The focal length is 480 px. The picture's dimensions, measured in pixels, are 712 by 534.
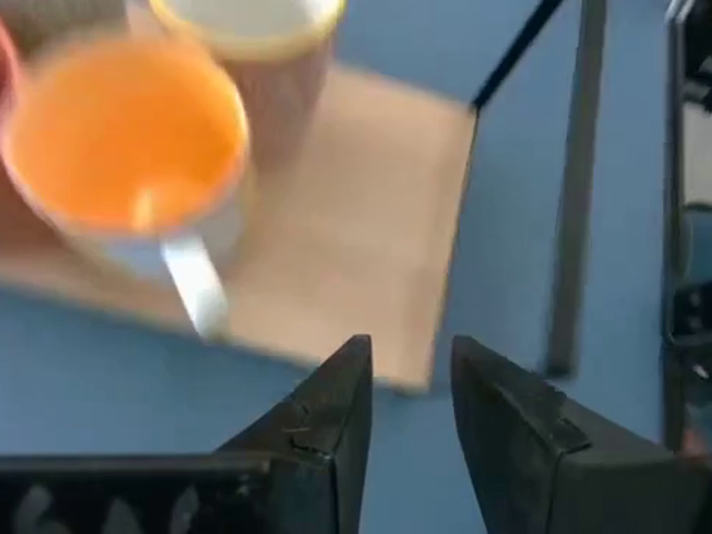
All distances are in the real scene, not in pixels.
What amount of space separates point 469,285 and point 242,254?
156mm

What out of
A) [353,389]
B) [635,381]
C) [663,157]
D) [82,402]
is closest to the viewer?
[353,389]

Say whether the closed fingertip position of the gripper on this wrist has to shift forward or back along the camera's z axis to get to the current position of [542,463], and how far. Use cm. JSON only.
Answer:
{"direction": "back", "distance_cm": 4.7}

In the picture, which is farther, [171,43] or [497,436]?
[171,43]

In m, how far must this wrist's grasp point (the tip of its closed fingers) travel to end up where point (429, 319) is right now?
0.170

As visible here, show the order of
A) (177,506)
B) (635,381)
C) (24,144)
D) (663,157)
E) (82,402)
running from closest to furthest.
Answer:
(177,506) < (24,144) < (82,402) < (635,381) < (663,157)

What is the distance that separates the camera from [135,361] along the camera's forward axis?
28.6 centimetres

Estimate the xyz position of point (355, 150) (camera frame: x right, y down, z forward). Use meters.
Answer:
(0.000, -0.074, 0.305)

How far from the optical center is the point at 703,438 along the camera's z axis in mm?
329

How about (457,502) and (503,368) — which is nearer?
(503,368)

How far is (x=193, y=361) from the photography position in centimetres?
29.1

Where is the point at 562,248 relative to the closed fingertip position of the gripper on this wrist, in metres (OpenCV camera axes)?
(0.057, -0.026, 0.051)

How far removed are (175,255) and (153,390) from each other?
138mm

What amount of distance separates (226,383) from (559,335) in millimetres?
205

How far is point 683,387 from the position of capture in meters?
0.330

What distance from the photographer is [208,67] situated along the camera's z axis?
0.193m

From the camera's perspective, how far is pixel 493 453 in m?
0.078

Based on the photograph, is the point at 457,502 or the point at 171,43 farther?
the point at 457,502

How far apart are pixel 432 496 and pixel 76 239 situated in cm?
23.2

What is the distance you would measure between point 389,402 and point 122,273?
0.171 metres

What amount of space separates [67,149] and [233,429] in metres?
0.174

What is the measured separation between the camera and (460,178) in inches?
12.31

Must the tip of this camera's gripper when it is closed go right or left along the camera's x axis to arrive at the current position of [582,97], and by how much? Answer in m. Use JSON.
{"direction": "right", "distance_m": 0.072}

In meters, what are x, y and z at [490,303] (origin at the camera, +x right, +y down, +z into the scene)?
(0.093, 0.025, 0.330)

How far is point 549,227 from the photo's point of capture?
0.358 metres

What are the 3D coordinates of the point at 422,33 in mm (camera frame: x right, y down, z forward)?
(55, -194, 397)

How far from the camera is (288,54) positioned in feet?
0.672
